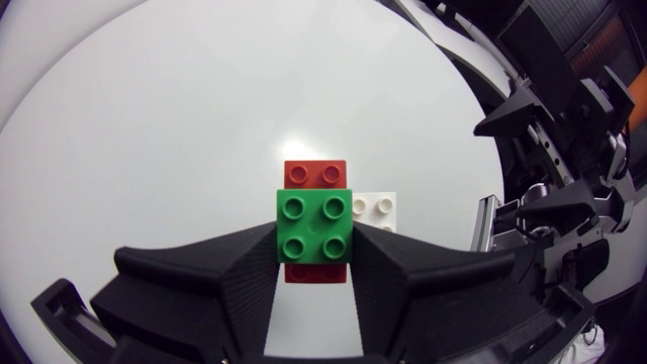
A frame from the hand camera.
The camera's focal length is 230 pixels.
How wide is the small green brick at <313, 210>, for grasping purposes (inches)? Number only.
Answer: 1.3
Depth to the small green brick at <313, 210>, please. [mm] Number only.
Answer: 98
